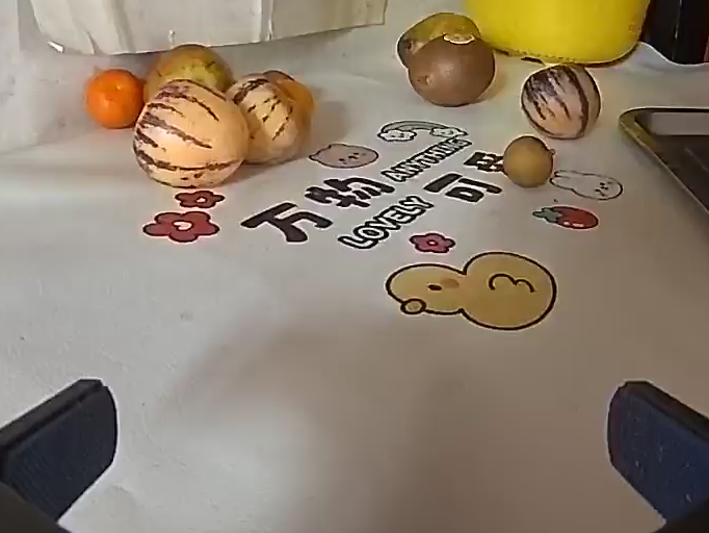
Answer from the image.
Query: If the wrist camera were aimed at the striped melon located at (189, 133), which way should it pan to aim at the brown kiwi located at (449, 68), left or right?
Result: right
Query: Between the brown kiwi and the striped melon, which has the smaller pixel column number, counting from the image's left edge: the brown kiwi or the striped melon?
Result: the striped melon
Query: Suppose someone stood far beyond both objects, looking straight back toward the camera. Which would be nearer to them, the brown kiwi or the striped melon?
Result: the brown kiwi
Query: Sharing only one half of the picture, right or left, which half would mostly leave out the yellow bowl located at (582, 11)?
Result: left
